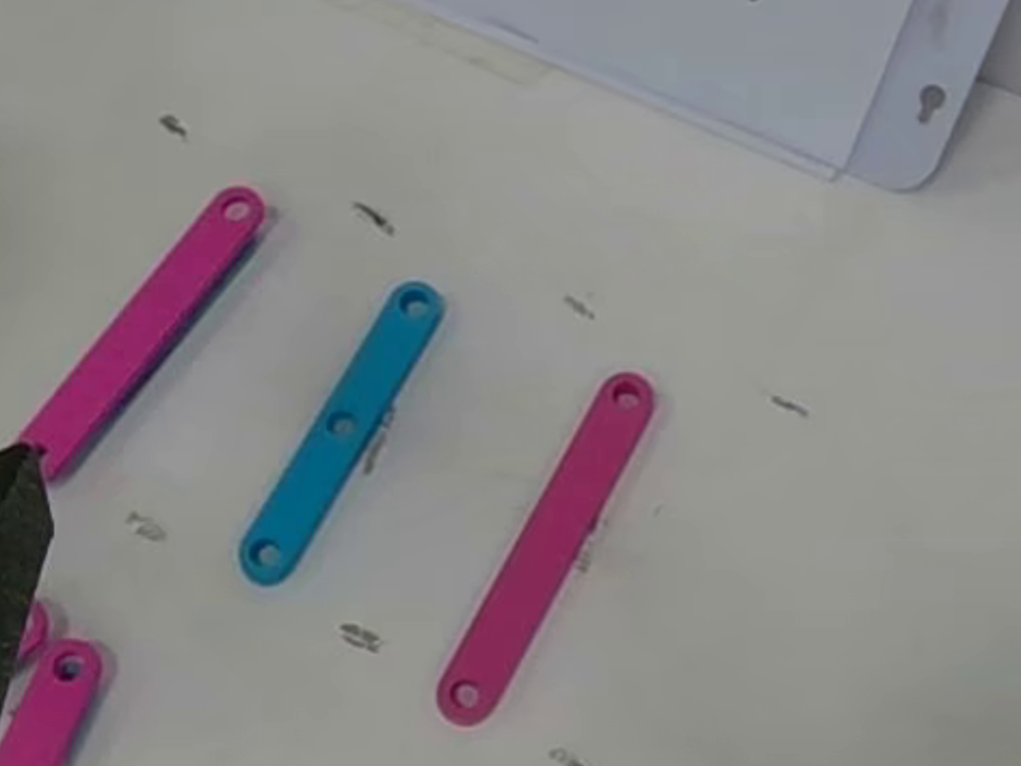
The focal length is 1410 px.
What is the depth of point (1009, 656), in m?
0.424
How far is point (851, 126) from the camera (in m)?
0.481
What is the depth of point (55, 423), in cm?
47.1
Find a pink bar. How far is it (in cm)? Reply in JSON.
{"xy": [617, 416], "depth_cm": 45.7}
